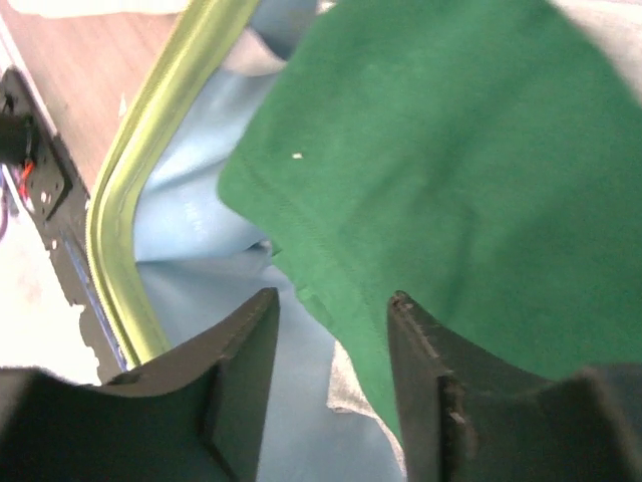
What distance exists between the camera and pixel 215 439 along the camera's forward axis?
0.08m

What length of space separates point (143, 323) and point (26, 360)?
0.43m

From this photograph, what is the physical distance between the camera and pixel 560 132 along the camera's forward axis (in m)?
0.15

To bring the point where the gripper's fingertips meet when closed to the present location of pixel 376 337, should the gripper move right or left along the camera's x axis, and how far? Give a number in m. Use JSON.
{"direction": "right", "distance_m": 0.022}

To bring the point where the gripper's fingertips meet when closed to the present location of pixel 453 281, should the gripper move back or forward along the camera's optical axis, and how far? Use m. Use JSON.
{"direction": "forward", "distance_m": 0.020}

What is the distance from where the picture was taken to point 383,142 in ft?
0.57

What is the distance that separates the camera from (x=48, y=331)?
512 millimetres

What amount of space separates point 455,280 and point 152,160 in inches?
6.50

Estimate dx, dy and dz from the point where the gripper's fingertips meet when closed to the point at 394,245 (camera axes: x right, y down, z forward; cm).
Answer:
(2.7, -1.8, 2.9)

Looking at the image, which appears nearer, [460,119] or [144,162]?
[460,119]

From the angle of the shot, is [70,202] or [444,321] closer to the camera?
[444,321]

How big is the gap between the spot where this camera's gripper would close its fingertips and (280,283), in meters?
0.16

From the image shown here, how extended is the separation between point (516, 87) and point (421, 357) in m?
0.11

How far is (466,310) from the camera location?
0.17 meters

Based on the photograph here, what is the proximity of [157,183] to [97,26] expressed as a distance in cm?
30.7

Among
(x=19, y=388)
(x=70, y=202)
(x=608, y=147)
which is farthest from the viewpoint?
(x=70, y=202)

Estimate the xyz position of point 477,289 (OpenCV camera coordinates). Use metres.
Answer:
(0.061, 0.019, 0.165)

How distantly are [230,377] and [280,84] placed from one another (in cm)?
14.0

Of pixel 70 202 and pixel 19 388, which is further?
pixel 70 202

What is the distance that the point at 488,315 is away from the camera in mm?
164

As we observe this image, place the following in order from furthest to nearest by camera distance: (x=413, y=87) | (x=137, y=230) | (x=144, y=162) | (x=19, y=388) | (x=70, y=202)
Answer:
(x=70, y=202), (x=137, y=230), (x=144, y=162), (x=413, y=87), (x=19, y=388)

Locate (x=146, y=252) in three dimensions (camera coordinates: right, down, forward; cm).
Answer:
(-10.1, 0.7, 25.7)

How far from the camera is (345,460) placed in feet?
0.80

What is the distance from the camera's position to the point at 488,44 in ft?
0.51

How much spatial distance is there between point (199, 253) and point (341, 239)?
0.12 metres

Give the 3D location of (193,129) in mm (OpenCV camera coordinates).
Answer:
(-66, -58, 228)

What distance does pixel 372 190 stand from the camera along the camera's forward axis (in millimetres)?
178
